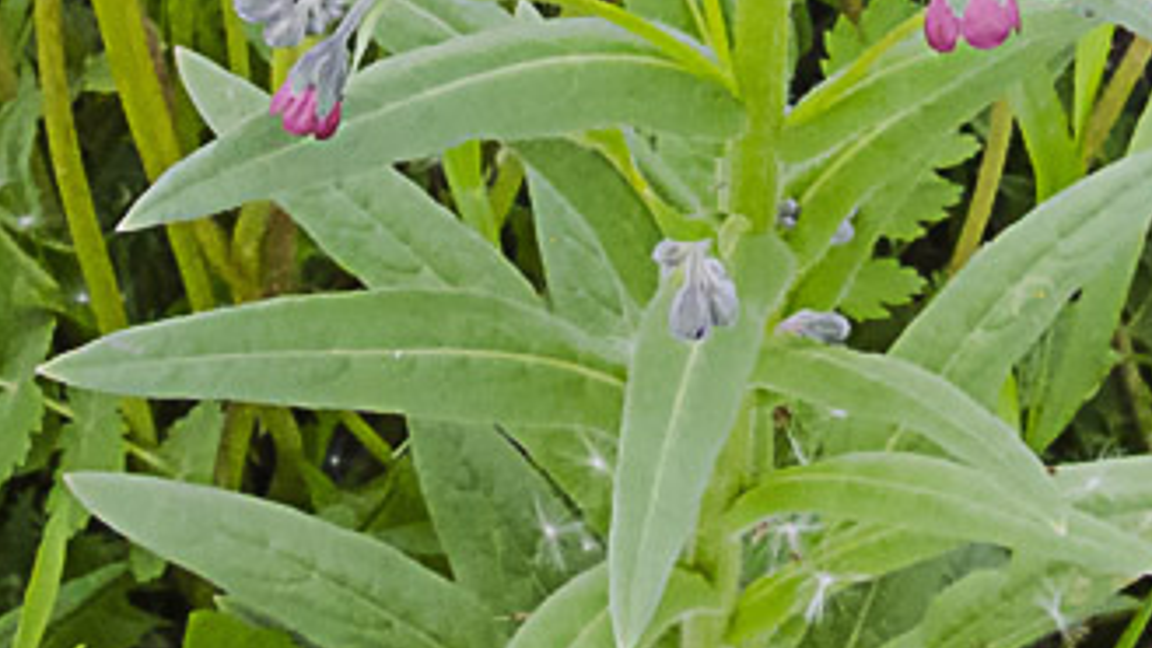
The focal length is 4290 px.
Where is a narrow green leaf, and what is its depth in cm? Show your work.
Location: (292, 569)
Edge pixels: (71, 478), (484, 646)
Apparent span = sqrt((484 - 71)**2 + (646 - 478)**2) = 446 px
Physical span ~ 5.7 cm
Depth = focal length * physical span / apparent span = 4290 * 5.7 / 446 = 54.8 cm
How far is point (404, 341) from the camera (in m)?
0.507
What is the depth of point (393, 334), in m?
0.506
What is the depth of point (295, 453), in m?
0.614
